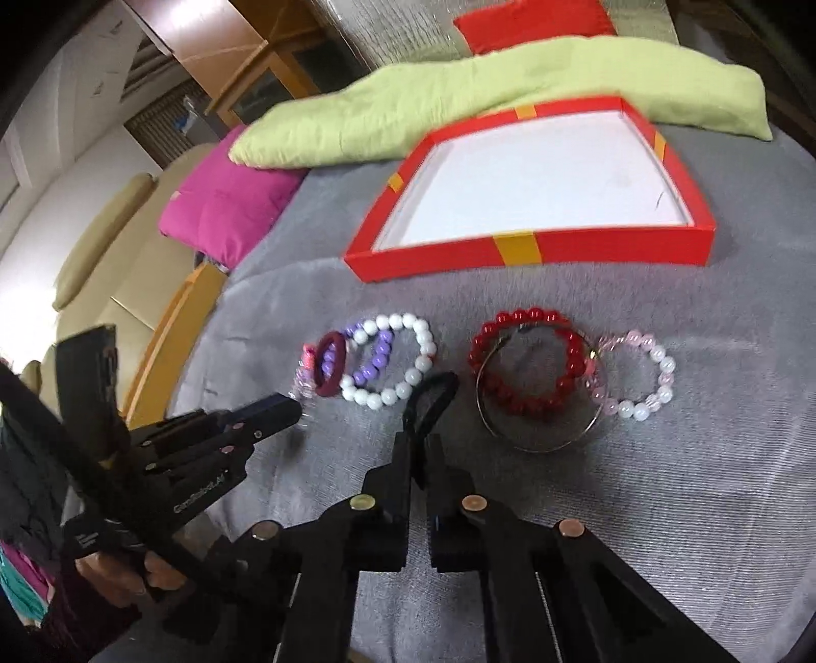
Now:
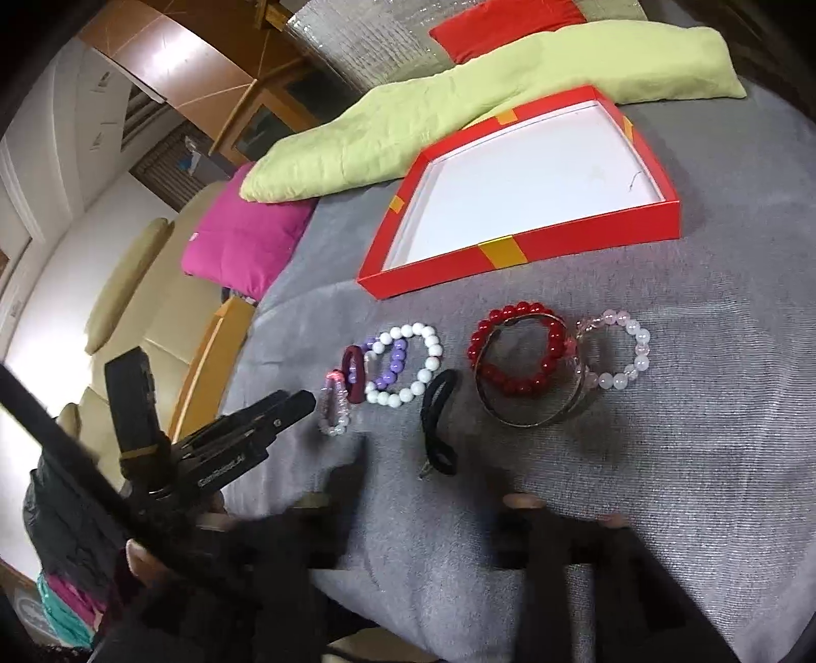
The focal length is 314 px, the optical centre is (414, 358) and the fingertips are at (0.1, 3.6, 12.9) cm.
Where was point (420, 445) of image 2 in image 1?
[403, 458]
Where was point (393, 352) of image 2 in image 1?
[377, 344]
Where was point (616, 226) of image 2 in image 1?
[645, 241]
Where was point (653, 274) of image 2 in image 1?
[678, 299]
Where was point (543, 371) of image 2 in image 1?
[558, 391]
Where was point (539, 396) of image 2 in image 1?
[551, 418]
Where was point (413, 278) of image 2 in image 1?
[408, 263]
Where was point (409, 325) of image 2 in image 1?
[398, 315]
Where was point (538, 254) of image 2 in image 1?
[556, 256]
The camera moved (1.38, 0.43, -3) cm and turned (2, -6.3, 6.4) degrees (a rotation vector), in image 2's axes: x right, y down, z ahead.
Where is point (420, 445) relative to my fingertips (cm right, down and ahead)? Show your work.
Same point in image 1: (403, 458)
Lens distortion: small
Without the rotation = (403, 458) rotated by (-2, 6.3, -6.4) degrees = (450, 469)
Shift in x = 450 − 420 = 30 px
Pixels from centre = 450 − 414 = 36 px
Depth = (focal length × move right − pixels from centre × move ahead) / shift = (314 × 1.38 − 36 × (-3)) / 30 = (433.32 − (-108)) / 30 = 541.32 / 30 = 18.0 cm
Right of the camera = (x − centre x) × depth / focal length = (420 − 414) × 18.0 / 314 = 0.3 cm
Down from the camera = (y − centre y) × depth / focal length = (445 − 358) × 18.0 / 314 = 5.0 cm
From the fingertips = (right, down, depth) − fingertips = (0.3, 5.0, 18.0) − (0.1, 3.6, 12.9) = (0.2, 1.4, 5.1) cm
Between the fingers? no
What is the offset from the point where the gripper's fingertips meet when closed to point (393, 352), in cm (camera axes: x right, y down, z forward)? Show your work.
Same point in image 1: (377, 344)
Lens distortion: small
Without the rotation = (377, 344) rotated by (-2, 6.3, -6.4) degrees = (411, 357)
Shift in x = 411 − 393 = 18 px
Pixels from centre = 411 − 414 = -3 px
Depth = (focal length × move right − pixels from centre × move ahead) / shift = (314 × 1.38 − (-3) × (-3)) / 18 = (433.32 − 9) / 18 = 424.32 / 18 = 23.6 cm
Right of the camera = (x − centre x) × depth / focal length = (393 − 414) × 23.6 / 314 = -1.6 cm
Down from the camera = (y − centre y) × depth / focal length = (352 − 358) × 23.6 / 314 = -0.5 cm
From the fingertips = (right, down, depth) − fingertips = (-1.6, -0.5, 23.6) − (0.1, 3.6, 12.9) = (-1.7, -4.1, 10.7) cm
Between the fingers? no
